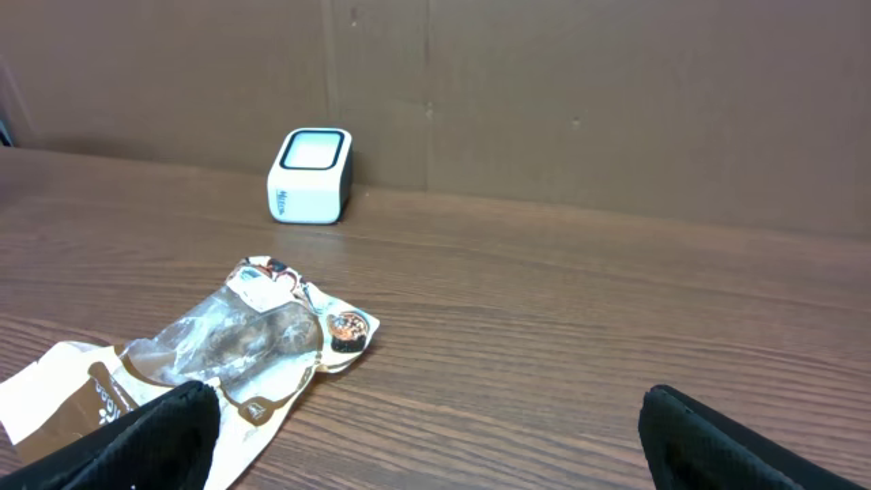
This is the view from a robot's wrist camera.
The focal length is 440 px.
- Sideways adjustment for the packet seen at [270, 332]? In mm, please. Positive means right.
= -121
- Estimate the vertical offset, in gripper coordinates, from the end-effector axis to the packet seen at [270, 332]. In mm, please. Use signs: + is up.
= -125
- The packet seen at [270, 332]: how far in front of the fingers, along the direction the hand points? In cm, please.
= 19.8
